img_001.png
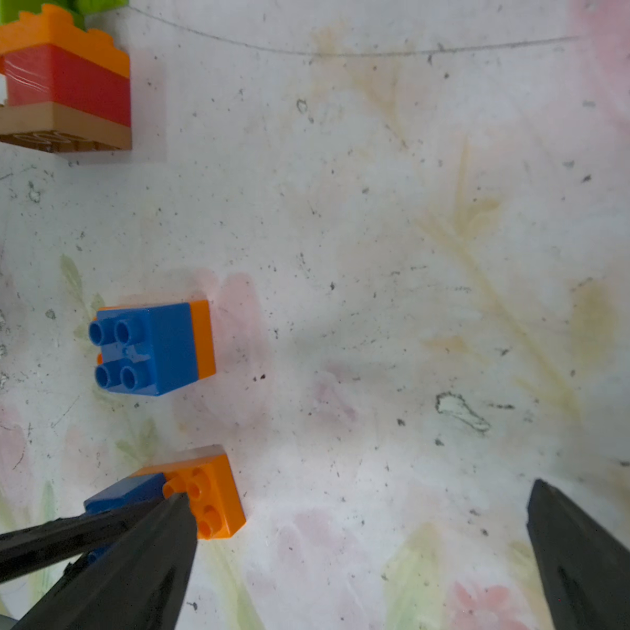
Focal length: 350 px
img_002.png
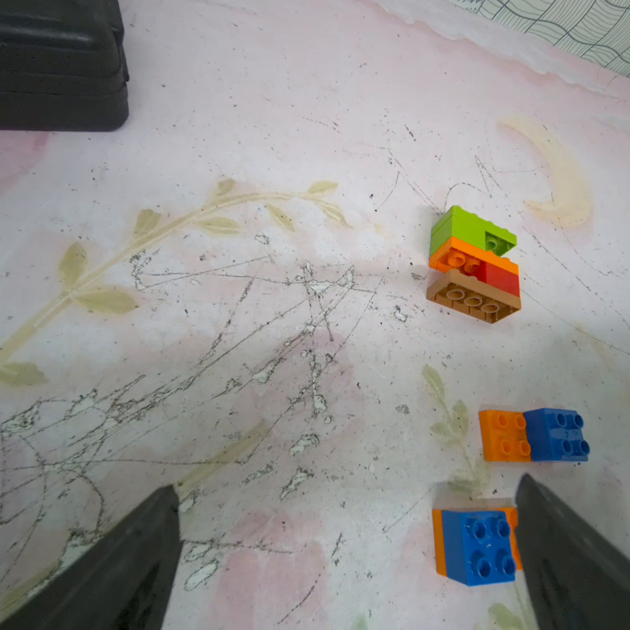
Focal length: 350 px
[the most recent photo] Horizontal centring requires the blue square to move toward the left.
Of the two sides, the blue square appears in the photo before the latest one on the left.
